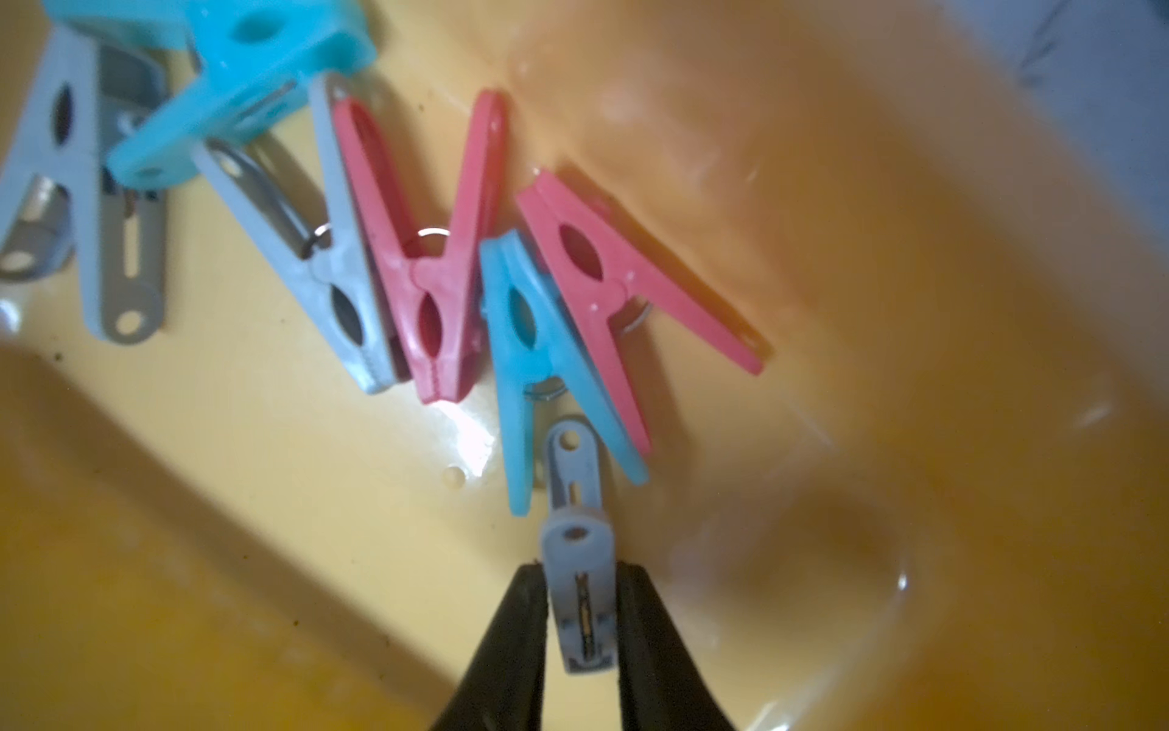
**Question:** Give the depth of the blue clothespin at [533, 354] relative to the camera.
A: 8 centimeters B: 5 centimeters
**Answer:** A

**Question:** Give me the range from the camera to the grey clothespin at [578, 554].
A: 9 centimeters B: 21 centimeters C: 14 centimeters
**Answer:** A

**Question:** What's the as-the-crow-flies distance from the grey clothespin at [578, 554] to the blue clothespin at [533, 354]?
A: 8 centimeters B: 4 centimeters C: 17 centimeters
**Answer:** B

